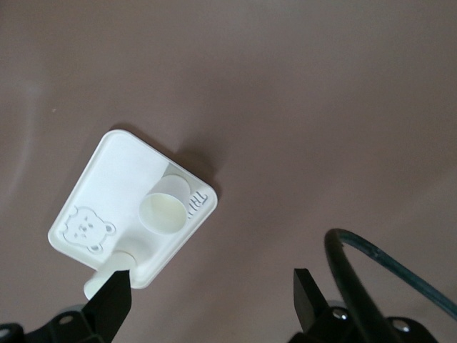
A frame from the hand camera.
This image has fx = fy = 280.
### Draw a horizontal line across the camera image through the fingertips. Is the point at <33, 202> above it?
yes

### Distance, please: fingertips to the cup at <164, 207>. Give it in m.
0.28 m

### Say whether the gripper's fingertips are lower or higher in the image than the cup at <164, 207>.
lower

